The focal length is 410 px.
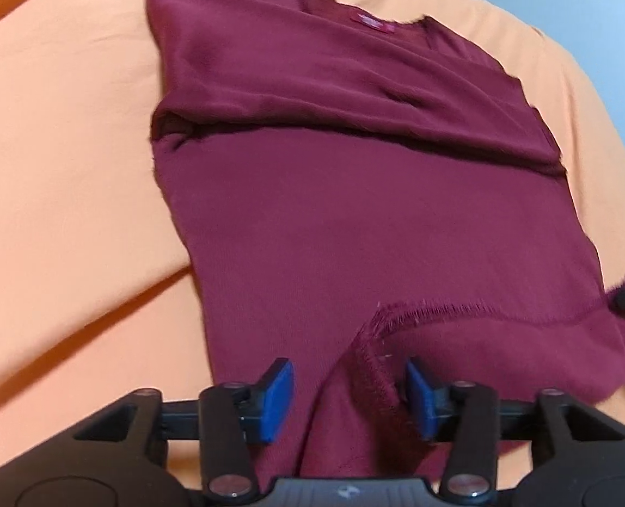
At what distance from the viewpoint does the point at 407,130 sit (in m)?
0.294

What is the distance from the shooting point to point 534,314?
0.855 feet

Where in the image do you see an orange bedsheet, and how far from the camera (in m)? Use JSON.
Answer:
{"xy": [30, 177], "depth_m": 0.172}

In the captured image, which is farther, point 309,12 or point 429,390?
point 309,12

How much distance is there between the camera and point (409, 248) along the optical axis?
241 millimetres

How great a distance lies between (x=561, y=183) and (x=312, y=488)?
0.434m

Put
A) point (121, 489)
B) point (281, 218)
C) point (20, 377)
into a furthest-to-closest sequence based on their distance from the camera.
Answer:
point (281, 218) → point (20, 377) → point (121, 489)

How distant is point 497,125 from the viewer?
36.4cm

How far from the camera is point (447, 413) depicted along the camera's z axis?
9.4cm

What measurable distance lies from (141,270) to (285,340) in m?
0.073

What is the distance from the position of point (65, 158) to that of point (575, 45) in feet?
6.366

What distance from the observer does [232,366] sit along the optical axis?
0.556 ft

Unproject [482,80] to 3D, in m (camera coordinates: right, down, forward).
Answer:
(0.183, -0.195, 0.394)

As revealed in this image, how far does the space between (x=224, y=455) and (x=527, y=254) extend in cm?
29.2

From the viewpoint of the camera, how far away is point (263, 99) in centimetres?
24.3

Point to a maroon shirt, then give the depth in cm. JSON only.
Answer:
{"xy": [367, 219], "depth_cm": 23.8}

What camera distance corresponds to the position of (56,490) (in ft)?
0.170

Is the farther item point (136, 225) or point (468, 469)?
point (136, 225)

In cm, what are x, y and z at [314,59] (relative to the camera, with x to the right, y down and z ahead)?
(-0.1, -15.2, 29.3)
